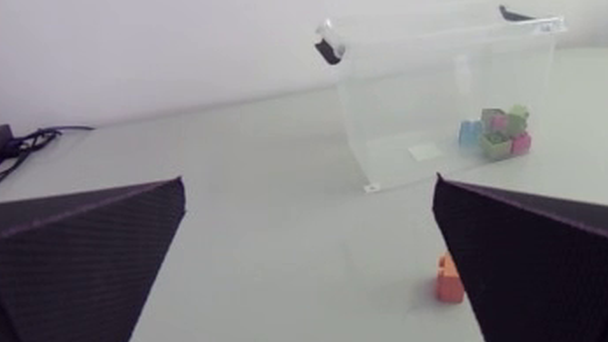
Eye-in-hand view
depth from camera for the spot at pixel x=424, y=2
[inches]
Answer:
29.6 inches
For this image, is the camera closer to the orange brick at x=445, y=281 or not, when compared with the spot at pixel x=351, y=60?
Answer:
yes
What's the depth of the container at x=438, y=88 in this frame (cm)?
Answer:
40.5 centimetres
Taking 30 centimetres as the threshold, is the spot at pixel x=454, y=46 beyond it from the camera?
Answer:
yes
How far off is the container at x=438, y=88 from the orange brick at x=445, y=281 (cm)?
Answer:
21.3 centimetres
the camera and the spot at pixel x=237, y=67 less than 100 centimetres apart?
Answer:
yes
